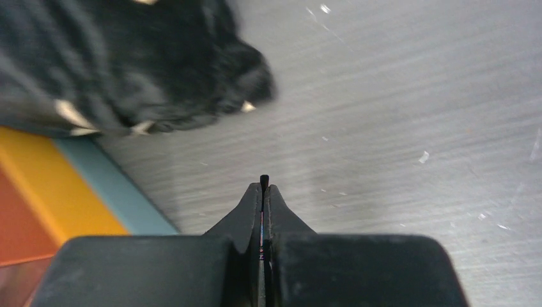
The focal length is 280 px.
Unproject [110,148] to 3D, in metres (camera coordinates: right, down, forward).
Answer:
(-0.231, -0.012, 0.405)

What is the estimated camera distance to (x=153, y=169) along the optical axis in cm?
37.7

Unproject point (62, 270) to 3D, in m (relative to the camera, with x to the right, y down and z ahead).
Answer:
(-0.024, 0.013, 0.032)

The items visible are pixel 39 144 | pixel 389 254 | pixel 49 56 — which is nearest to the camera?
pixel 389 254

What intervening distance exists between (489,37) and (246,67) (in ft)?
0.843

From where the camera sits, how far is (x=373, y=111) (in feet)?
0.981

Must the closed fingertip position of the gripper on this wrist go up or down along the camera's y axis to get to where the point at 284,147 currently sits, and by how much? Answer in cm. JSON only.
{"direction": "up", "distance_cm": 2.9}

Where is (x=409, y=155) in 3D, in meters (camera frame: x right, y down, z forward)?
(0.145, -0.001, 0.281)

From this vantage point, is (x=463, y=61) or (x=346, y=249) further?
(x=463, y=61)

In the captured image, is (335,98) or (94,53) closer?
(94,53)

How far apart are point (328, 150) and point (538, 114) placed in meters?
0.193

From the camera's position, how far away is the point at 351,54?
0.316 metres

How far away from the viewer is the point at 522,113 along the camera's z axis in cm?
25.6

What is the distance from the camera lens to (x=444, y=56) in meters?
0.285

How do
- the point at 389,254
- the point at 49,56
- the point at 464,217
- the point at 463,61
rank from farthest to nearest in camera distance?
the point at 463,61 → the point at 464,217 → the point at 49,56 → the point at 389,254

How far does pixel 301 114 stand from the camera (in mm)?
324

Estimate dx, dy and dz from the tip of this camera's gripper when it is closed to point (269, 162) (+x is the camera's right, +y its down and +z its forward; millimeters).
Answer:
(5, -11, 178)

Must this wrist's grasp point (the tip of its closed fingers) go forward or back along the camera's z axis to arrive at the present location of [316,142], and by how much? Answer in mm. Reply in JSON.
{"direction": "forward", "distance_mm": 164}

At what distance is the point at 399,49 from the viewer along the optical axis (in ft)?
0.985

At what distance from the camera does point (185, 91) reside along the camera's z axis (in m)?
0.302

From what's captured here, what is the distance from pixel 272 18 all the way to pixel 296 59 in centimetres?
6.9

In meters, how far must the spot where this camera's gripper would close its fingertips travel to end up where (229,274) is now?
0.104

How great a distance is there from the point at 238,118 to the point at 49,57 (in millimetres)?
192

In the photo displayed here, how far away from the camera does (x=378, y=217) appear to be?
0.281 metres

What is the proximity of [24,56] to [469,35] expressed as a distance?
0.417 metres

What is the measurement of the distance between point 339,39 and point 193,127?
0.209 metres
